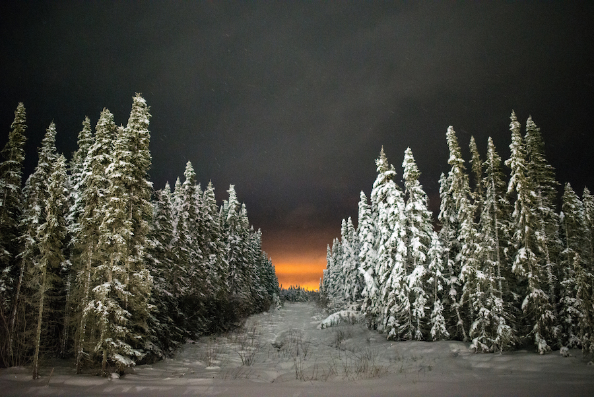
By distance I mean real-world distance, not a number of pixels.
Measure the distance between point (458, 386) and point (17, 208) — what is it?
97.3ft

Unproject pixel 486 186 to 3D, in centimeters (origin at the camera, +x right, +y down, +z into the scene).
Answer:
(1521, -95, 2598)

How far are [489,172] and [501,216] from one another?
3.72 metres

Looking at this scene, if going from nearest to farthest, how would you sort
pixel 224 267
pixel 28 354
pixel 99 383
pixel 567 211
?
1. pixel 99 383
2. pixel 28 354
3. pixel 567 211
4. pixel 224 267

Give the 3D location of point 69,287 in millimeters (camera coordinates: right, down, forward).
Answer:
(-15144, 5891, 21594)

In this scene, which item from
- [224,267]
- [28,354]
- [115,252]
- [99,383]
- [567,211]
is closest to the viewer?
[99,383]

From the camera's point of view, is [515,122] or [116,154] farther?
[515,122]

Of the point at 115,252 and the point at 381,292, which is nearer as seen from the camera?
the point at 115,252

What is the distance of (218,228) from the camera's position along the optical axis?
4406cm

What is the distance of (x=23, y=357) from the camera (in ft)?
64.8

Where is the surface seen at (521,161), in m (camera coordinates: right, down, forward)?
(16.16, -2.66, 23.31)

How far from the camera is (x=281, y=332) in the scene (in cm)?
3722

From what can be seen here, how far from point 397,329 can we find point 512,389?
1676cm

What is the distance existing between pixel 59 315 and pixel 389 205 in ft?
90.9

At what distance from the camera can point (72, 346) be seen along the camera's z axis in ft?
70.7

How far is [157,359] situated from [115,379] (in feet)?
22.7

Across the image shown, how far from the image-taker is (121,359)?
14.9 m

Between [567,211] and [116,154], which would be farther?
[567,211]

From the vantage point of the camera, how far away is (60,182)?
1662cm

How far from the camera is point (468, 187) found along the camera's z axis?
2550 cm

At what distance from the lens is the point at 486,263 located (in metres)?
22.5

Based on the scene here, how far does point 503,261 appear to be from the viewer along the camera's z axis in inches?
989

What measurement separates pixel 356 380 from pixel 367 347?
527 inches
